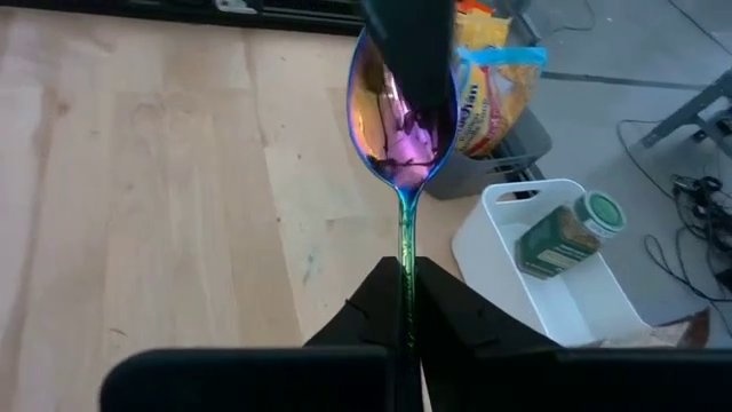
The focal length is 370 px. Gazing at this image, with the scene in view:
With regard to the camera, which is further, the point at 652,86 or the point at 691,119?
the point at 652,86

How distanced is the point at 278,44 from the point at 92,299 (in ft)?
1.246

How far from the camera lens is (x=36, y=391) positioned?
241 mm

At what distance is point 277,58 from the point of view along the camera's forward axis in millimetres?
487

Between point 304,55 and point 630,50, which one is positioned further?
point 630,50

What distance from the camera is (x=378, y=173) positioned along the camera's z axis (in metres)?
0.109

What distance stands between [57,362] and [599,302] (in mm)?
470

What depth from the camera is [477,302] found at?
0.247 feet

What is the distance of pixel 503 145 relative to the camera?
0.478 metres

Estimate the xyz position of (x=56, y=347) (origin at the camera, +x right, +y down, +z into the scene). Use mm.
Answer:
(-217, 96, 257)

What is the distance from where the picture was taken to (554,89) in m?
2.420

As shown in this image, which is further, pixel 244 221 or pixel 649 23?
pixel 649 23

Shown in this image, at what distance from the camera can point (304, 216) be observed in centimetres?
37.1

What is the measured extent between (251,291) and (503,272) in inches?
8.55

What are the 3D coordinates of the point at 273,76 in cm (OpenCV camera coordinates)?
(-11.8, -16.8, 46.8)

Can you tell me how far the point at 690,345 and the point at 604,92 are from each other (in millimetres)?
2901

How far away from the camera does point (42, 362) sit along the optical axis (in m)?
0.250

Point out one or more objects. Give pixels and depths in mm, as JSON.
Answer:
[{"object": "spoon", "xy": [400, 120], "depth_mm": 108}]
